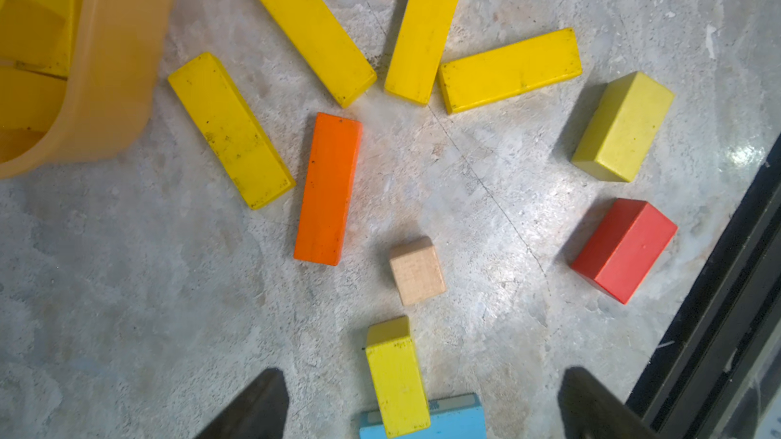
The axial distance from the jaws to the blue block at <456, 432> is 6.5 cm.
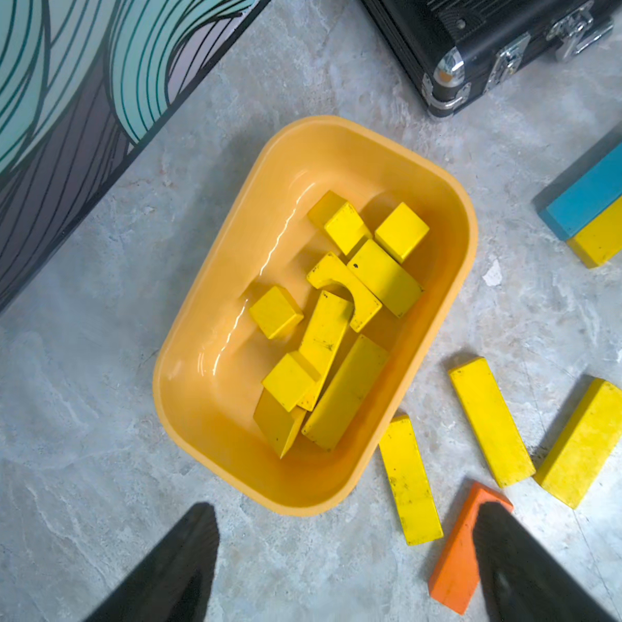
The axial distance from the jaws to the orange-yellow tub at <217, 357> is 19.4 cm.
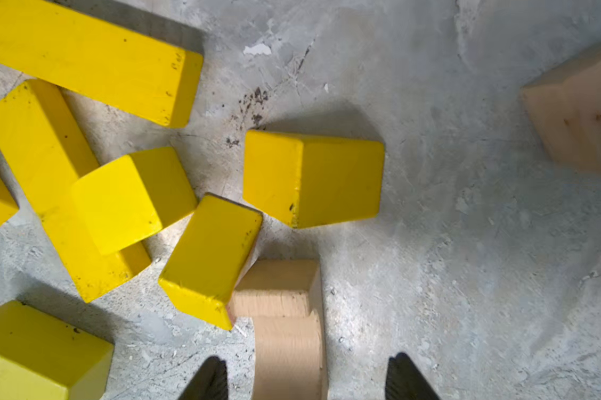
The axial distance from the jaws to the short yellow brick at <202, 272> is 4.7 cm.
